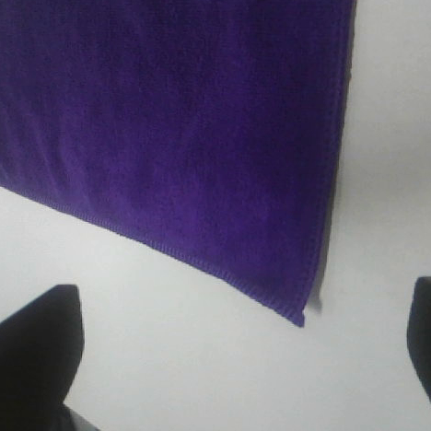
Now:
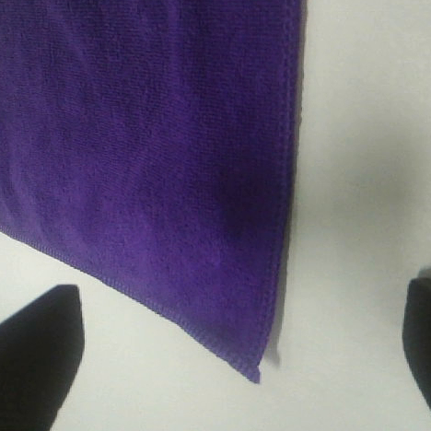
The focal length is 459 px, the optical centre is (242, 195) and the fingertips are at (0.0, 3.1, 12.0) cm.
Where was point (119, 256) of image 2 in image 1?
[167, 219]
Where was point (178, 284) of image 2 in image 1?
[224, 241]
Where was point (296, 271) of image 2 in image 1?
[341, 220]
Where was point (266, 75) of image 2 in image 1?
[319, 35]
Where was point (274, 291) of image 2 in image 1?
[320, 239]
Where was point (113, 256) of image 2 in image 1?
[161, 219]
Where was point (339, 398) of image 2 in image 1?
[380, 336]
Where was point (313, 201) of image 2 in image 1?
[360, 154]
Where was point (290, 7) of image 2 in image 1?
out of view
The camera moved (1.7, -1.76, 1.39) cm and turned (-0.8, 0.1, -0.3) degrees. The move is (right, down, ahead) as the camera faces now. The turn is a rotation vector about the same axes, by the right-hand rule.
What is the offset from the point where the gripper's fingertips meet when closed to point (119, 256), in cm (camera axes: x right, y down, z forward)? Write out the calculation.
Same point in image 1: (167, 219)
Lens distortion: small
Corrected for the turn = (167, 219) rotated by (0.8, -0.1, 0.3) degrees = (166, 212)
Parallax in x = 166 - 119 = 47 px
Pixels from centre = 166 - 242 = -76 px
Depth = (focal length × move right - pixels from centre × move ahead) / parallax = (459 × 1.7 - (-76) × 1.39) / 47 = (780.3 - (-105.64)) / 47 = 885.94 / 47 = 18.8 cm
Right of the camera = (x - centre x) × depth / focal length = (119 - 242) × 18.8 / 459 = -5.0 cm
Down from the camera = (y - centre y) × depth / focal length = (256 - 195) × 18.8 / 459 = 2.5 cm
Offset = (right, down, depth) - fingertips = (-5.0, 2.5, 18.8) - (0.0, 3.1, 12.0) = (-5.0, -0.6, 6.8) cm
Between the fingers? no
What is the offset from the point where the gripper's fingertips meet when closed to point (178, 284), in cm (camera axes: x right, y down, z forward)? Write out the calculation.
Same point in image 1: (224, 241)
Lens distortion: small
Corrected for the turn = (224, 241) rotated by (0.8, -0.1, 0.3) degrees = (223, 234)
Parallax in y = 234 - 284 = -50 px
Pixels from centre = 234 - 195 = 39 px
Depth = (focal length × move down - pixels from centre × move ahead) / parallax = (459 × (-1.76) - 39 × 1.39) / (-50) = (-807.84 - 54.21) / (-50) = -862.05 / (-50) = 17.2 cm
Right of the camera = (x - centre x) × depth / focal length = (178 - 242) × 17.2 / 459 = -2.4 cm
Down from the camera = (y - centre y) × depth / focal length = (284 - 195) × 17.2 / 459 = 3.3 cm
Offset = (right, down, depth) - fingertips = (-2.4, 3.3, 17.2) - (0.0, 3.1, 12.0) = (-2.4, 0.2, 5.2) cm
Between the fingers? no
